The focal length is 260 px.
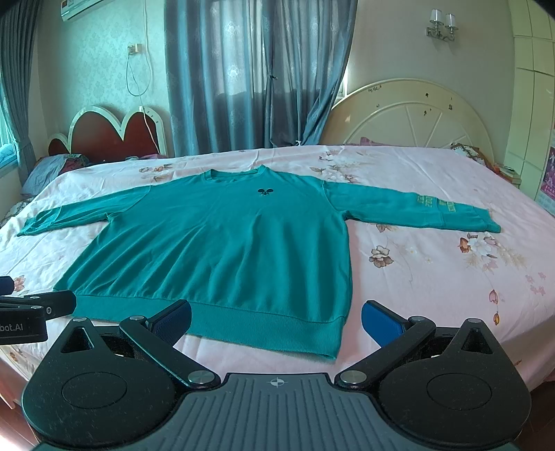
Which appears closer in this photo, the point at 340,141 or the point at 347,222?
the point at 347,222

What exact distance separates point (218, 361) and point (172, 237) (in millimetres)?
274

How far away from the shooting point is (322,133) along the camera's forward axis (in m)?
1.817

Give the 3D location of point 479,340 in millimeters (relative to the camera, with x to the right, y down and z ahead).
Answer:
(69, 35, 64)

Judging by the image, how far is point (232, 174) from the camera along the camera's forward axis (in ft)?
2.258

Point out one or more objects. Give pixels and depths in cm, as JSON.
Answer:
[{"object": "sweatshirt", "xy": [225, 243], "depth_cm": 42.3}]

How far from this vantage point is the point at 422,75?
4.975ft

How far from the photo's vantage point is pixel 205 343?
26.5 centimetres

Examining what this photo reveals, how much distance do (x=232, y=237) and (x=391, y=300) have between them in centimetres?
27.2

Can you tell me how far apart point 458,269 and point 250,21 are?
1916 mm

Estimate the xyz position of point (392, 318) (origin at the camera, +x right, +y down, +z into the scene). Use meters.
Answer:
(0.047, 0.032, 0.097)

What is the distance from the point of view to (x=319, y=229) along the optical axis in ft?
1.426

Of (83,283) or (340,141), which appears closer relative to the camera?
(83,283)

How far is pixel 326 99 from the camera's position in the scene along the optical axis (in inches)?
64.58

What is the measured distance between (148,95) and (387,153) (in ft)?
6.076

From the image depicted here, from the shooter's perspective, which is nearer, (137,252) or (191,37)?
(137,252)

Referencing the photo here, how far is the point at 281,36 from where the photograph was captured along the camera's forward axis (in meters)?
1.407

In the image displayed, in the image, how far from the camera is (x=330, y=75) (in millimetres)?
1566
